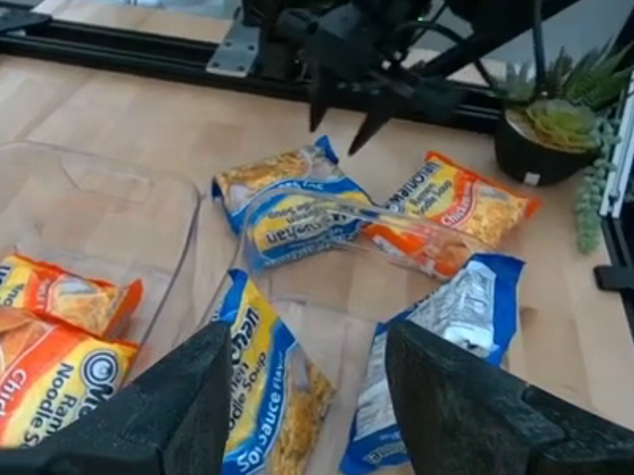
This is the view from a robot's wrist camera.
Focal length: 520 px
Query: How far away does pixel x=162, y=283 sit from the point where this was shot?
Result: 41.8cm.
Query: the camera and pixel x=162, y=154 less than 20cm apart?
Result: Nope.
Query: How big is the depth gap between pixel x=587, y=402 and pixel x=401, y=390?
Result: 29.3cm.
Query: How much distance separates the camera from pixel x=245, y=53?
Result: 64.5cm.
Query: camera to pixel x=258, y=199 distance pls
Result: 40.4cm.
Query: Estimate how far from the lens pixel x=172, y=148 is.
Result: 54.0cm.
